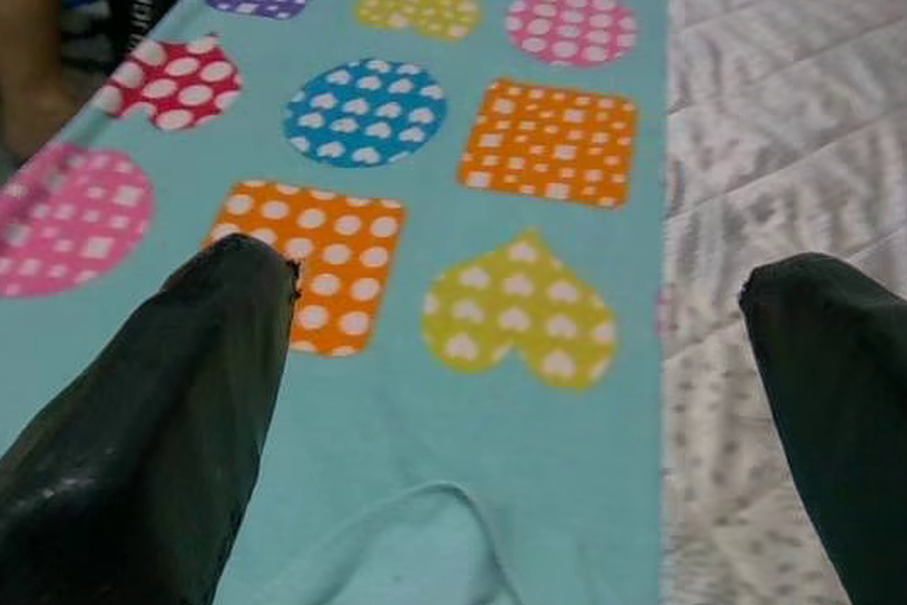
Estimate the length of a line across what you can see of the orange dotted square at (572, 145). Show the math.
Real size ≈ 13.2 cm
Edges: (472, 131), (631, 154)
Apparent size = √((631 - 472)² + (154 - 131)²) = 161 px
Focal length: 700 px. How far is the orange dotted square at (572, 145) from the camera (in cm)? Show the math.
Depth = focal length × real size / apparent size = 700 × 13.2 / 161 = 57.4 cm
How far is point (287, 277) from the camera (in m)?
0.100
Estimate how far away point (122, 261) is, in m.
0.478
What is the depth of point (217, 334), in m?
0.071
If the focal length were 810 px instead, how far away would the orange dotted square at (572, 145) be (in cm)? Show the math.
Depth = focal length × real size / apparent size = 810 × 13.2 / 161 = 66.4 cm
